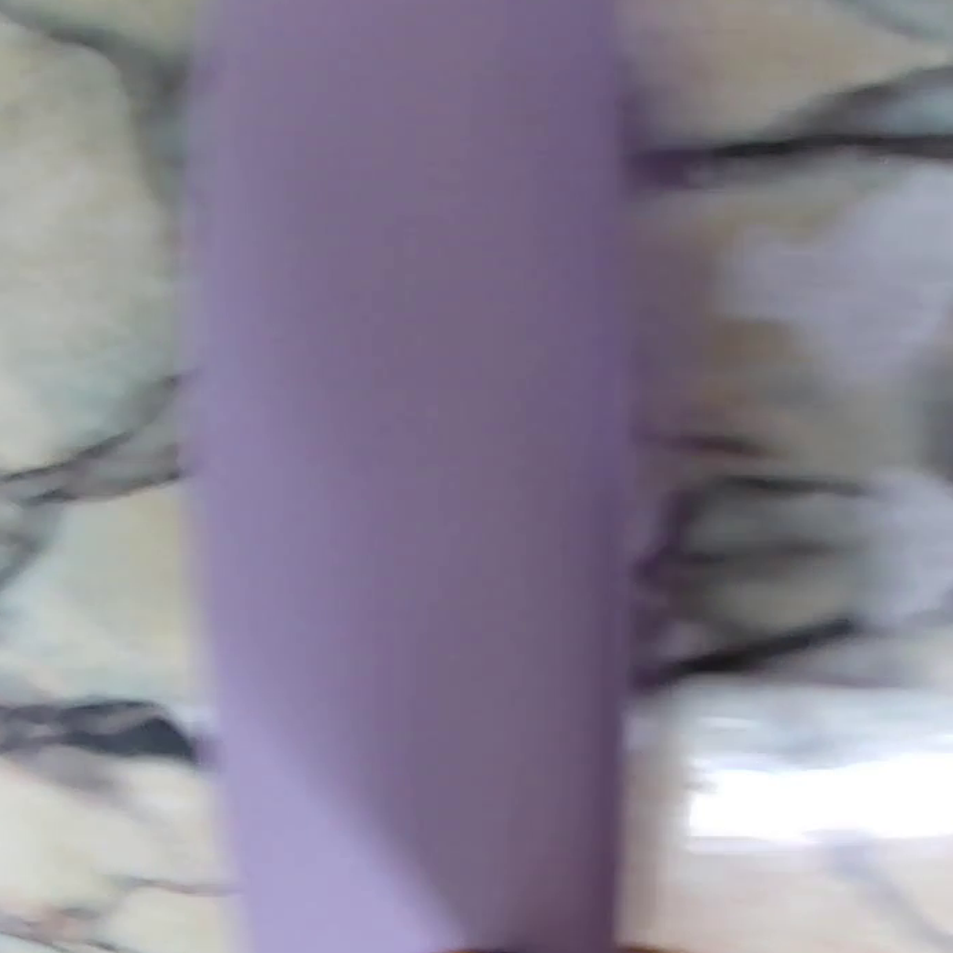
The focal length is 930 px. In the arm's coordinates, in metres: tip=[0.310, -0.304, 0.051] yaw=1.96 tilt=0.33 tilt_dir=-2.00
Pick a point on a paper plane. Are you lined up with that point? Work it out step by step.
Paper plane: at (416, 404)
Going straight down, the gripper lands at: (570, 771)
Offset right in the image ≈ -0.021 m
Offset up in the image ≈ 0.053 m
Image right, in the arm's axes = (cos(yaw), sin(yaw)) = (cos(1.96), sin(1.96)) = (-0.379, 0.925)
Image up, in the arm's axes = (-sin(yaw), cos(yaw)) = (-0.925, -0.379)
Move = offset right × image right + offset up × image up = -0.021 × (-0.379, 0.925) + 0.053 × (-0.925, -0.379) = (-0.041, -0.040) m
Target = tip + move = (0.310, -0.304) + (-0.041, -0.040) = (0.269, -0.344) m
Length of the move = √((-0.041)² + (-0.040)²) = 0.057 m
Lined up (within 0.02 m)? 0.057 ≥ 0.02, so no
